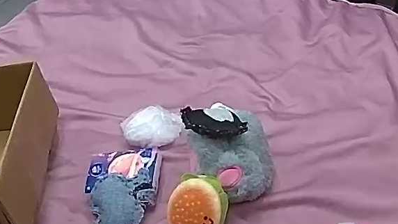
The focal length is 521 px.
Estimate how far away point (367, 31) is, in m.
0.63
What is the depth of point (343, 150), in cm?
49.4
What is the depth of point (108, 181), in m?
0.48
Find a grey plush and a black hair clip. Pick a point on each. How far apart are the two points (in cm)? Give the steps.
Grey plush: pixel (233, 162), depth ~ 42.7 cm
Black hair clip: pixel (213, 122), depth ~ 43.8 cm
Difference in the image plane ~ 3.6 cm
Depth difference = 43.8 - 42.7 = 1.1 cm
Total distance = sqrt(difference in the image plane**2 + depth difference**2) = sqrt(3.6**2 + 1.1**2) = 3.8 cm
